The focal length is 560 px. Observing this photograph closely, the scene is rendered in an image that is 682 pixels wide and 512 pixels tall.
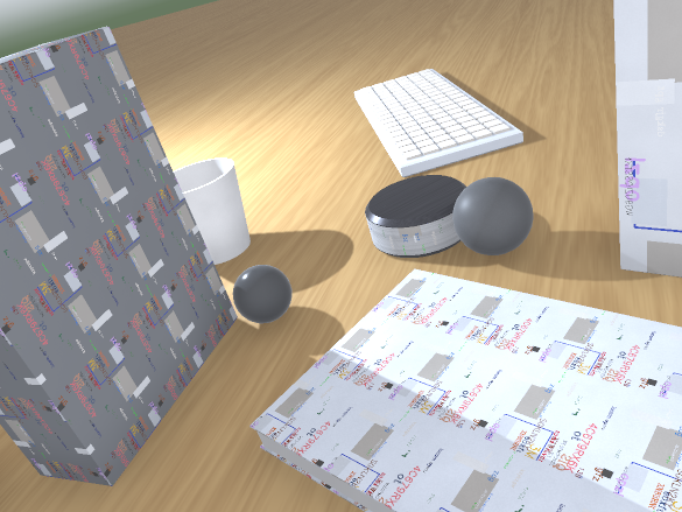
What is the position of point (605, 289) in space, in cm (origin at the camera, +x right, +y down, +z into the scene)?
(16.6, 2.1, 35.0)

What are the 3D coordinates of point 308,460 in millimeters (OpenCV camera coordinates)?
(-16, 99, 275)

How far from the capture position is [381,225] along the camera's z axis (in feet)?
1.43

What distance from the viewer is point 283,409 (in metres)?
0.31

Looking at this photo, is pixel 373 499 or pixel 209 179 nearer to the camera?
pixel 373 499

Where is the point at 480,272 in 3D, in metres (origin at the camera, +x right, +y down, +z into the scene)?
(0.100, 0.012, 0.402)

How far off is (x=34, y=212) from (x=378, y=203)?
0.26m

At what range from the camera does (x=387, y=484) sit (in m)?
0.25

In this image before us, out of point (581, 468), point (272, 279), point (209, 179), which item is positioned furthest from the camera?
point (209, 179)

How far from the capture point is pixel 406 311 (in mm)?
356

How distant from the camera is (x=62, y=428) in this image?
30.0 cm

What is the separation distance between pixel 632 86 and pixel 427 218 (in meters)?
0.17

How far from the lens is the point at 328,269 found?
462 mm

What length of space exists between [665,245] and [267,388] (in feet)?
0.85

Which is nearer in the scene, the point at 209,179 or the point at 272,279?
the point at 272,279

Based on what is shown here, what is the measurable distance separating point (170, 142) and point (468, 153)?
0.58 m

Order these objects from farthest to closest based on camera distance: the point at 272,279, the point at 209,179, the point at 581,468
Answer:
1. the point at 209,179
2. the point at 272,279
3. the point at 581,468

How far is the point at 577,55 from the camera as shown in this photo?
0.79 m

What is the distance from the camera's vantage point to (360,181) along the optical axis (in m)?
0.60

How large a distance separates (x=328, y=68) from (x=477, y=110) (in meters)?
0.59

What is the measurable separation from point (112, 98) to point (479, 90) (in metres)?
0.56

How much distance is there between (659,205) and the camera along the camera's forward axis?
0.33 meters
